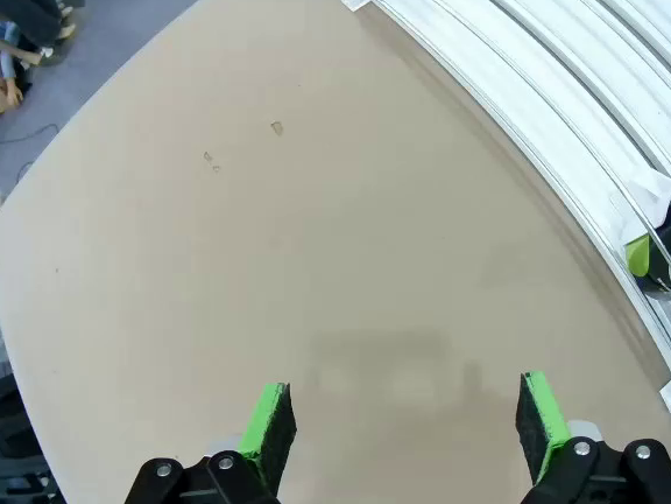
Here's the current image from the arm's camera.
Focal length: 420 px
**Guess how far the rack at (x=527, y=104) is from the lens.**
I'd say 0.240 metres.

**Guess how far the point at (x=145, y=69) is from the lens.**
Close to 0.345 metres.

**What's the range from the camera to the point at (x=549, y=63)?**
Close to 0.240 metres.

